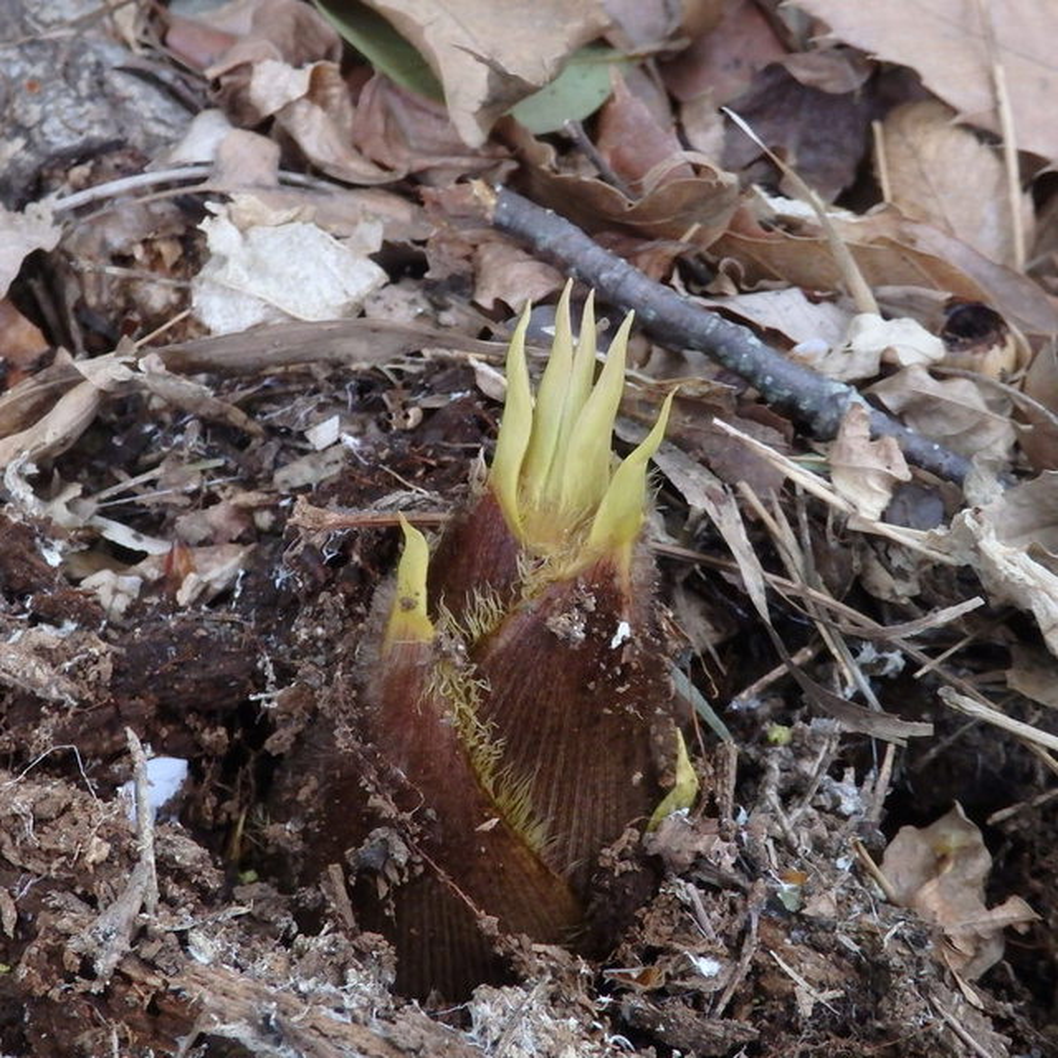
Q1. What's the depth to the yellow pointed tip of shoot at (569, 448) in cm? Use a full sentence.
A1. The distance between the lens and the yellow pointed tip of shoot at (569, 448) is 32.2 cm.

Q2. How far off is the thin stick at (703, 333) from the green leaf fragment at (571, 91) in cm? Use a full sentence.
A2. A string stretched from the green leaf fragment at (571, 91) to the thin stick at (703, 333) would measure 8.5 cm.

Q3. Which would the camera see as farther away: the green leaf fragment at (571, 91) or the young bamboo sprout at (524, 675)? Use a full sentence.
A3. Checking the green leaf fragment at (571, 91) against the young bamboo sprout at (524, 675), the farther from the camera turns out to be the green leaf fragment.

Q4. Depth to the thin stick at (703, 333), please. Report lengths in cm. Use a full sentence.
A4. The depth of the thin stick at (703, 333) is 41.1 cm.

